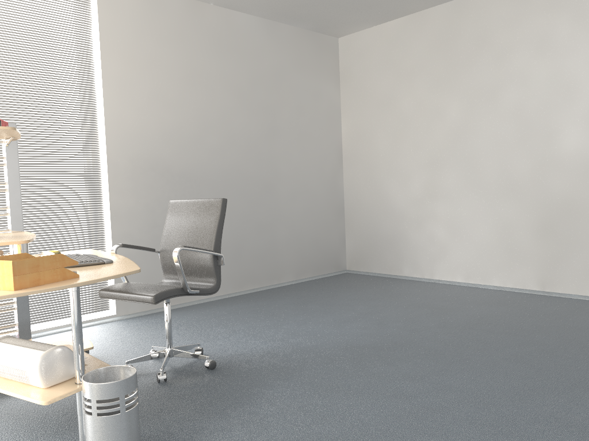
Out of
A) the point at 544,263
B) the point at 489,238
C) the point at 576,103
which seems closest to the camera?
the point at 576,103

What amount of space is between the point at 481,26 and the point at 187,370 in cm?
430

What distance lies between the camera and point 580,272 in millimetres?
4597

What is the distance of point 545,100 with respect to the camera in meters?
4.71

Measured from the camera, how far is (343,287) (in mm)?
5590

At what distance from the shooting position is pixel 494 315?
4.13m

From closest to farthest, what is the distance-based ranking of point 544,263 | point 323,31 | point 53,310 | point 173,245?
point 173,245
point 53,310
point 544,263
point 323,31

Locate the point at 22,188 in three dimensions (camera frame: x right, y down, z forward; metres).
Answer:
(-2.15, -0.25, 4.03)

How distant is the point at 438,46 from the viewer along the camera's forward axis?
17.9ft

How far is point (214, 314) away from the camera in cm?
455

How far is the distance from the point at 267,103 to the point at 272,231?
56.0 inches

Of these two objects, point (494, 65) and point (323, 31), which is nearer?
point (494, 65)

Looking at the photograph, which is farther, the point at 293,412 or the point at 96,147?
the point at 96,147

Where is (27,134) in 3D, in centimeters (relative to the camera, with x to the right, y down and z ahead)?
(-212, -69, 405)

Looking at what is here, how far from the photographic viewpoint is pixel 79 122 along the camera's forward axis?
4.32 metres

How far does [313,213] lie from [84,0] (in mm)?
3267

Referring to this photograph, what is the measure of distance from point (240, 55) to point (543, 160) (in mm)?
3196

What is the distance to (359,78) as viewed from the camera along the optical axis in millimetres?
6265

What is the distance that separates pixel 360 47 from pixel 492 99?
1.86 metres

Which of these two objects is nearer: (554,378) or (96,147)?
(554,378)

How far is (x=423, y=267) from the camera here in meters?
5.79

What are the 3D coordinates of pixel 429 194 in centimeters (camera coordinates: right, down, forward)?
(150, -29, 566)

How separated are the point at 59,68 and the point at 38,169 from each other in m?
0.86
